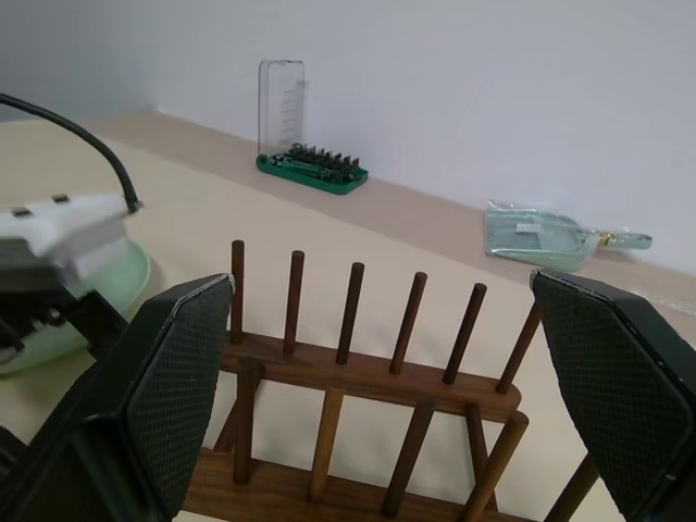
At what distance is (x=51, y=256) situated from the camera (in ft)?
0.574

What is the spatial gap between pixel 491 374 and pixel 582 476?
0.168 metres

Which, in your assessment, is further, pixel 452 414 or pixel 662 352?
pixel 452 414

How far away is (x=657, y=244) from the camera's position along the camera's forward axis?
1.827 feet

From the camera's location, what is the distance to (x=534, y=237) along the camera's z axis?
53.6cm

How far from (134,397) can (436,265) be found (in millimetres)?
432

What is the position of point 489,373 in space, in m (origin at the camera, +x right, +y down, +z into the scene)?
(0.113, 0.086, 0.323)

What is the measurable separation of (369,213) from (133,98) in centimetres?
62.2

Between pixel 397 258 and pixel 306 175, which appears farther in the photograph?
pixel 306 175

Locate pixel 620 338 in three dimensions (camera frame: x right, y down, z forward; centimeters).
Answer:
(4.7, 1.3, 7.0)

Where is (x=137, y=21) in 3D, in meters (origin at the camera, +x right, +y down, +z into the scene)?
(-0.386, -0.456, 0.810)

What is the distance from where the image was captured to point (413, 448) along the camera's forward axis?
179 mm

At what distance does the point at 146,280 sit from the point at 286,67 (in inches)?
17.73

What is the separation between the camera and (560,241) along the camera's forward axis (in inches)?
20.75

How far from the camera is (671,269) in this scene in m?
0.556

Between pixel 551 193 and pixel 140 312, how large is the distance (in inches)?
24.57

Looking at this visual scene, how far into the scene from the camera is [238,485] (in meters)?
0.202

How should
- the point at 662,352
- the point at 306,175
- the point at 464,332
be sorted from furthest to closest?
the point at 306,175
the point at 464,332
the point at 662,352

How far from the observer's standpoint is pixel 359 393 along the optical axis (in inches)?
11.10

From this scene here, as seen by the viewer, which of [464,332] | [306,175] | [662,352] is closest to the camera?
[662,352]

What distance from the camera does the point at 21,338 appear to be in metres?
0.185

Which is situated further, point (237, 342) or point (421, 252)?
point (421, 252)

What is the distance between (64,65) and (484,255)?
3.197 ft
